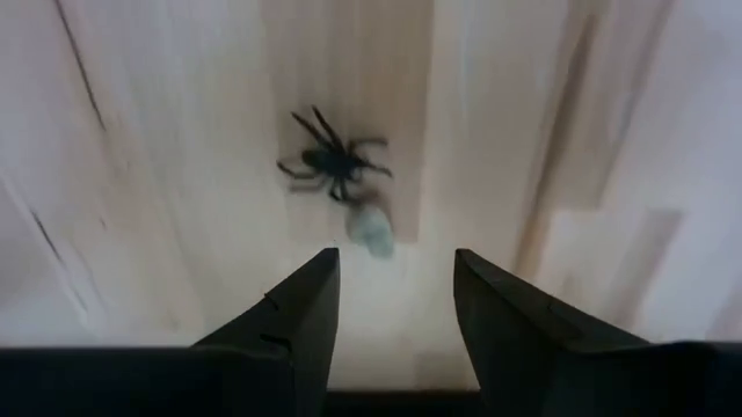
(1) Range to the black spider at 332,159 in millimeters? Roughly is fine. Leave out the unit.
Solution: 110
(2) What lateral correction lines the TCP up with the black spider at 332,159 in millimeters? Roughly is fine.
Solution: 21 to the left
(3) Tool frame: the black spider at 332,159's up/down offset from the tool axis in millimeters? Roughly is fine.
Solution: 29 up
